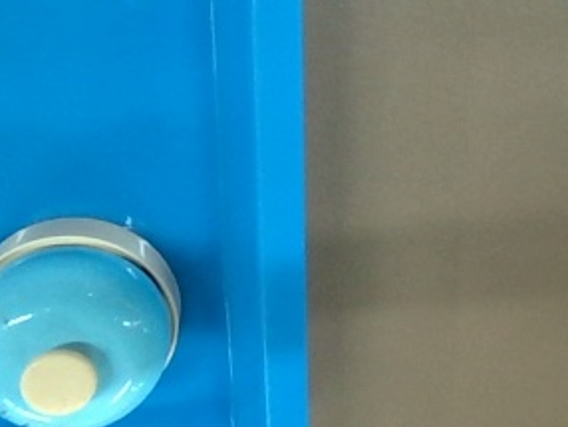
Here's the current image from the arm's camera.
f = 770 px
What's the camera's distance to the spot at pixel [404, 147]? Depth: 247 millimetres.
How far is the spot at pixel [62, 414] from where the picture was taken? Depth: 227 millimetres.
Tell me how far it is between the spot at pixel [308, 165] and the spot at pixel [38, 388]. Approximately 100 millimetres.
